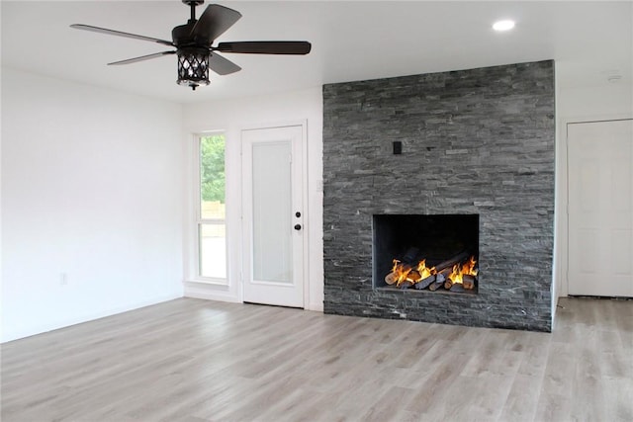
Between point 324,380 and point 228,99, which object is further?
point 228,99

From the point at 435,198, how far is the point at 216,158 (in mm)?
2810

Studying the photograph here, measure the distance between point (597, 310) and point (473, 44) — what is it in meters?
3.19

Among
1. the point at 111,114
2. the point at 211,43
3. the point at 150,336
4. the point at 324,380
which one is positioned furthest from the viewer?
the point at 111,114

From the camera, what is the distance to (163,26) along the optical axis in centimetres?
348

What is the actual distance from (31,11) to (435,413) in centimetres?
339

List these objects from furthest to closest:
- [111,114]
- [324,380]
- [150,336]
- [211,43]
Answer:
[111,114]
[150,336]
[324,380]
[211,43]

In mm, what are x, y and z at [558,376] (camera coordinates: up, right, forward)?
(-1097, 1606, 3443)

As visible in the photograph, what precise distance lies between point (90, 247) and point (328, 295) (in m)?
2.49

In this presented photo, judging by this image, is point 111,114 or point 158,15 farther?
point 111,114

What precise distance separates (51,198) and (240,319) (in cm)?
214

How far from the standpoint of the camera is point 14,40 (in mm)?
3736

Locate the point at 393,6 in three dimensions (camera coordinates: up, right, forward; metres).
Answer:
(1.24, 0.47, 3.15)

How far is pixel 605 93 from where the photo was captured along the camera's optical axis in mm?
5746

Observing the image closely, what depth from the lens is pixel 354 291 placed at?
5.31 metres

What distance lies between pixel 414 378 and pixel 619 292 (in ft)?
12.2

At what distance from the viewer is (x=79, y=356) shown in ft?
13.3

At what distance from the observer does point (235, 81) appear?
5.14 m

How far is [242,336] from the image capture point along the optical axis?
4570mm

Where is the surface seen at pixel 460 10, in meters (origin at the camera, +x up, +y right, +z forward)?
(1.25, 0.89, 3.22)

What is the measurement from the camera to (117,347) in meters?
4.30

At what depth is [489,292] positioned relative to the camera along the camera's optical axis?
15.5ft
